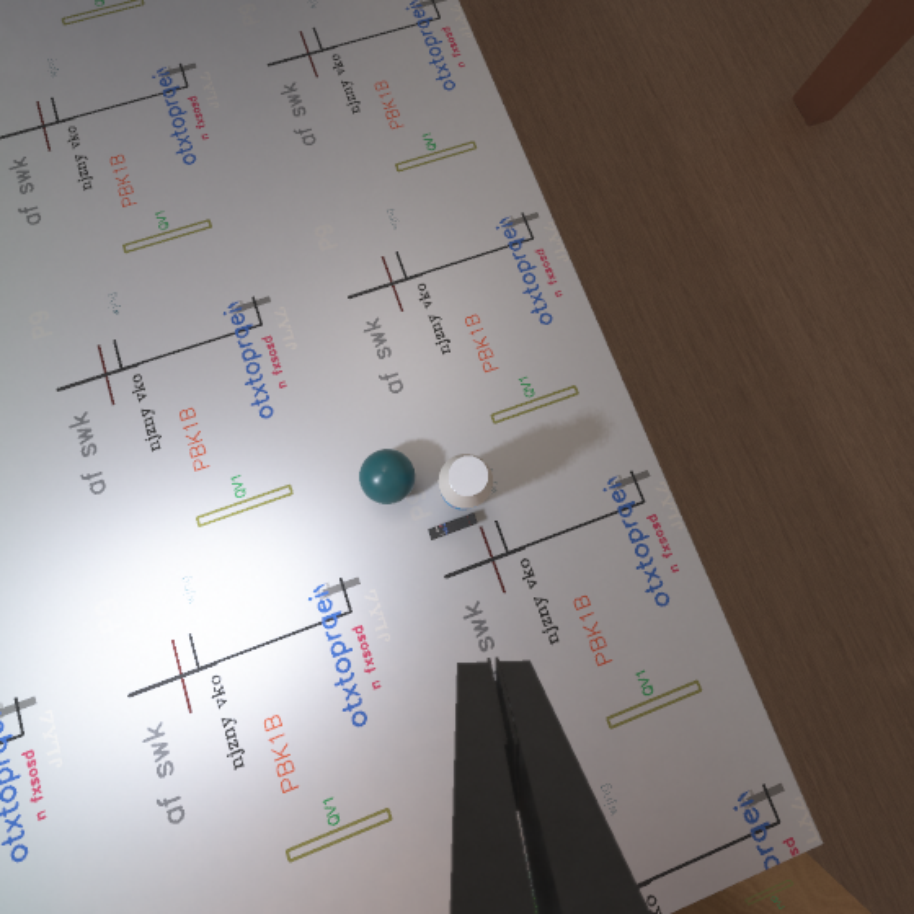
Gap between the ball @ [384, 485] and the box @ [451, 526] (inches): 1.6
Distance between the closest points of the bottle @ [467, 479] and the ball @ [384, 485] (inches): 1.0
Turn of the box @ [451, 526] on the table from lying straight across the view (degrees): 20
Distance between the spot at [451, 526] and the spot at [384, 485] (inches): 3.4
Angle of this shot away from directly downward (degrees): 9
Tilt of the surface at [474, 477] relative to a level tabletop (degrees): 0
